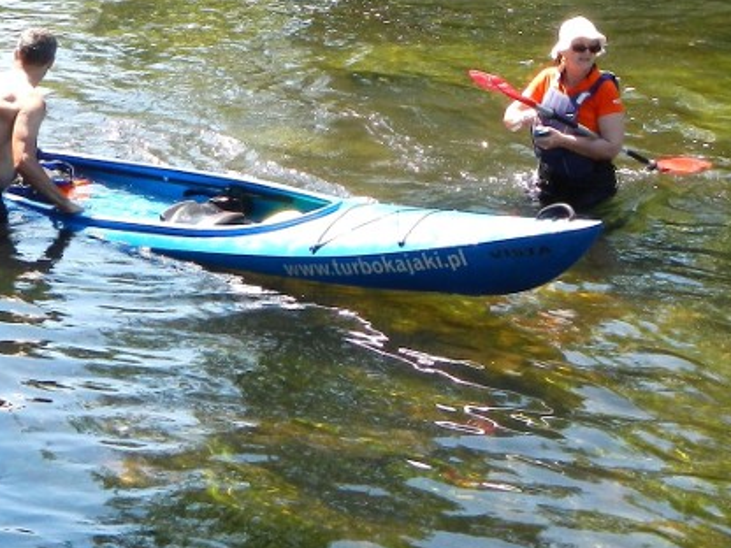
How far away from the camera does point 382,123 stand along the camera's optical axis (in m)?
9.87

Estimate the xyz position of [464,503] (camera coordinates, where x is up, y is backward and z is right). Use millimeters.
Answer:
(-757, -5093, 325)

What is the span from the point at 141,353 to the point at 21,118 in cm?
175

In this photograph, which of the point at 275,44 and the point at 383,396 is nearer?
the point at 383,396

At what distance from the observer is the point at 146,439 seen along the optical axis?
5444mm

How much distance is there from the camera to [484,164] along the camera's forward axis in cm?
916

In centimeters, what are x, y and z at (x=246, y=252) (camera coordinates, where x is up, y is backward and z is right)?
(10, -703, -55)

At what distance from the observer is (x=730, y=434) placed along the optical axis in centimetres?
572

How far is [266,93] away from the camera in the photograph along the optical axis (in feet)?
34.2

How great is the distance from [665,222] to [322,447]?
3.38 metres

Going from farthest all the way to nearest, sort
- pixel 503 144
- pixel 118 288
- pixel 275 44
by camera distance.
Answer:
pixel 275 44 > pixel 503 144 > pixel 118 288

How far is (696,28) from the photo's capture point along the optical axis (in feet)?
41.4

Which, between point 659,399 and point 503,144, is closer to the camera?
point 659,399

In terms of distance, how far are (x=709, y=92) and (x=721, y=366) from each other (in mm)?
4847

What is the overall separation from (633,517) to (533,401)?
0.93 m

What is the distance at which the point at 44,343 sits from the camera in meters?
6.28

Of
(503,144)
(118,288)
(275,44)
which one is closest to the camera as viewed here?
(118,288)

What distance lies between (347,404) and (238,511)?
95 cm

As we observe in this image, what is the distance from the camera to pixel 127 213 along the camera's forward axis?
25.6ft

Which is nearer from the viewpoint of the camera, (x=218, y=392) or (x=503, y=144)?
(x=218, y=392)

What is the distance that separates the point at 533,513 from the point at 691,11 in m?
8.99

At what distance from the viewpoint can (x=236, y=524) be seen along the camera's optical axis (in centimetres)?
489

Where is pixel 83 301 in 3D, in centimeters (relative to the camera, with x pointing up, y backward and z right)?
(-13, -678, -128)
